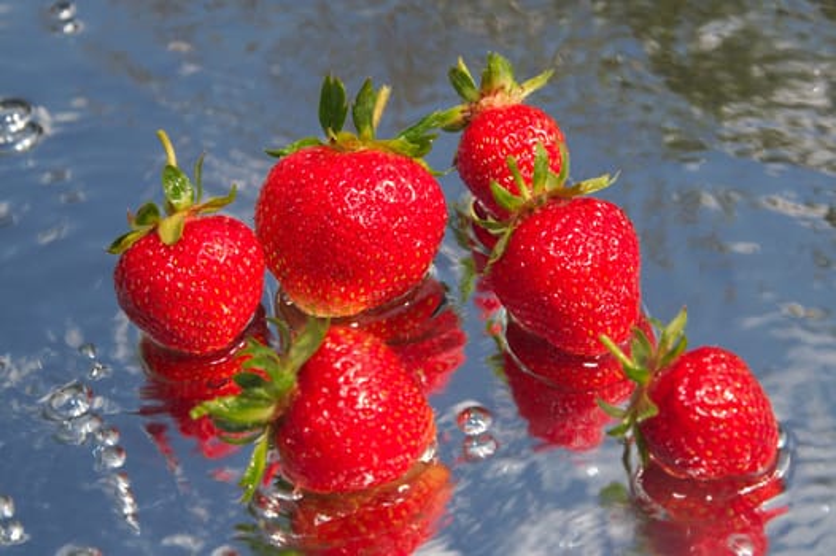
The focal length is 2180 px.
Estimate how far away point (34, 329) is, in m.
0.481
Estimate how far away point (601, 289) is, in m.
0.449
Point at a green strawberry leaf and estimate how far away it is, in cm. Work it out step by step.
Position in the image: (255, 467)
Endpoints: (243, 502), (267, 431)
Span in the image = sqrt((267 - 243)^2 + (502 - 431)^2) = 75 px
Actual span ≈ 1.4 cm
Distance = focal length * actual span / span in the image = 2180 * 1.4 / 75 = 40.7 cm
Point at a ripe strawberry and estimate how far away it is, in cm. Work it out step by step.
Position in the image: (352, 210)
Endpoints: (329, 315), (380, 89)
Span in the image = sqrt((380 - 329)^2 + (315 - 89)^2) = 232 px
Actual span ≈ 4.8 cm
Distance = focal length * actual span / span in the image = 2180 * 4.8 / 232 = 45.1 cm
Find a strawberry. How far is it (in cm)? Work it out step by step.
Position in the image: (329, 410)
Endpoints: (202, 404), (434, 423)
Span in the image = sqrt((434 - 202)^2 + (423 - 404)^2) = 233 px
Actual span ≈ 4.4 cm
Distance = focal length * actual span / span in the image = 2180 * 4.4 / 233 = 41.2 cm
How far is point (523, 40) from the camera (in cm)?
56.9
